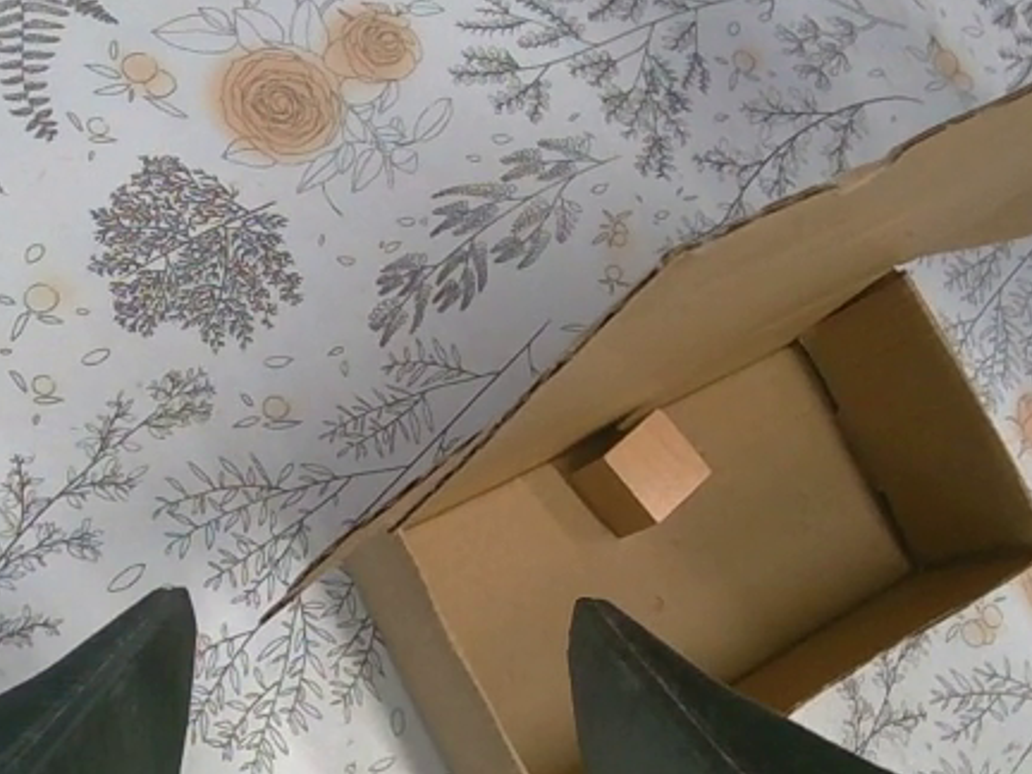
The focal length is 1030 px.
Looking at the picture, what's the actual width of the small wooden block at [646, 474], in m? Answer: About 0.035 m.
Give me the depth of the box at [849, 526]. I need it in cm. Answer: The box at [849, 526] sits about 34.0 cm away.
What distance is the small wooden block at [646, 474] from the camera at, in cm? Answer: Maybe 29.9 cm.
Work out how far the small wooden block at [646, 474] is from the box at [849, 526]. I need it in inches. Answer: Estimated: 3.5 in.
